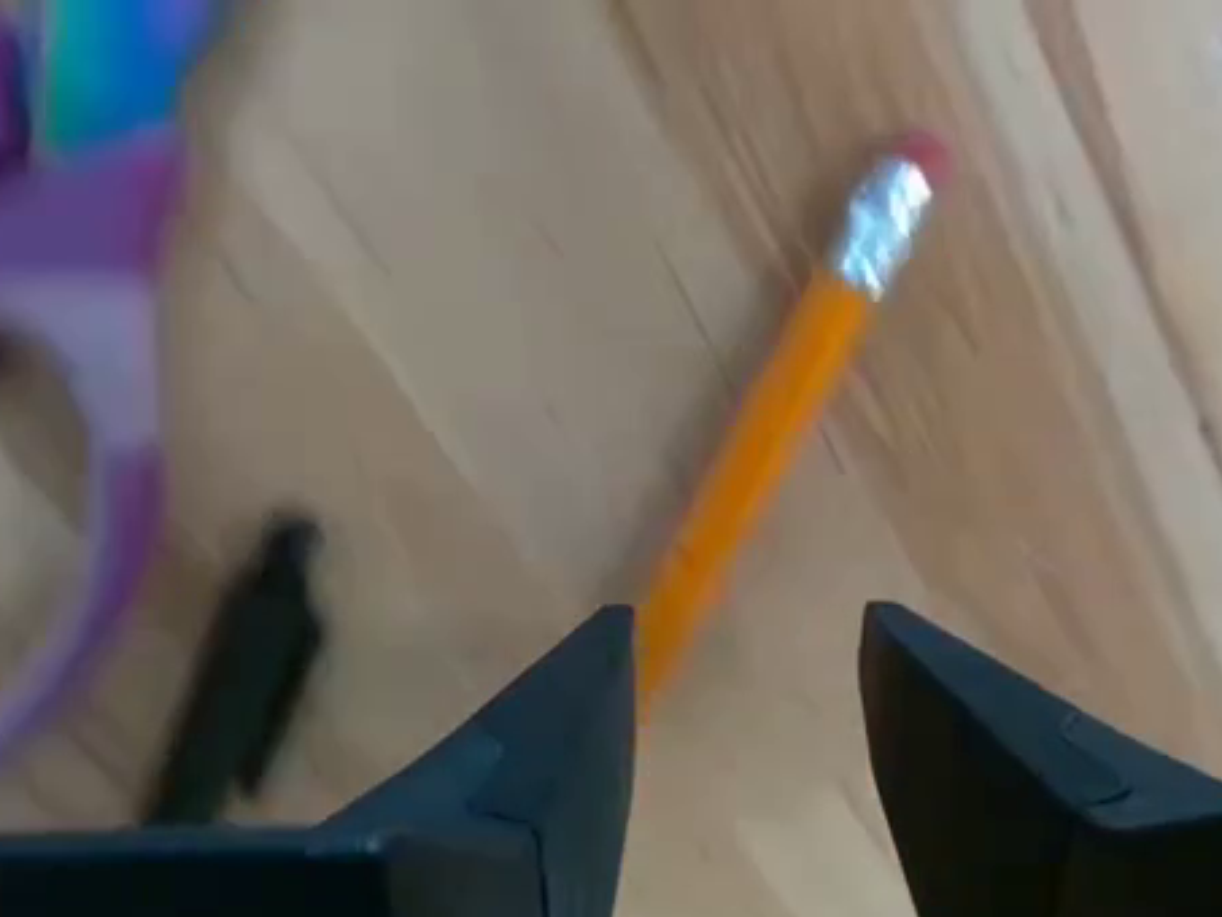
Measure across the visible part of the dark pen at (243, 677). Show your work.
Actual size ≈ 1.4 cm
Endpoints: (197, 660), (298, 699)
Size in the image = √((298 − 197)² + (699 − 660)²) = 108 px
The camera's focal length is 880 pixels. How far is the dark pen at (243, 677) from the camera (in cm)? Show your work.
Depth = focal length × actual size ÷ size in the image = 880 × 1.4 ÷ 108 = 11.4 cm
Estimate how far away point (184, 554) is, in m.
0.11
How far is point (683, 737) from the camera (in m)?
0.13
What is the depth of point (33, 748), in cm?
11.5
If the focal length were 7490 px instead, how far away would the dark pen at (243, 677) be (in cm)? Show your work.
Depth = focal length × actual size ÷ size in the image = 7490 × 1.4 ÷ 108 = 97.1 cm
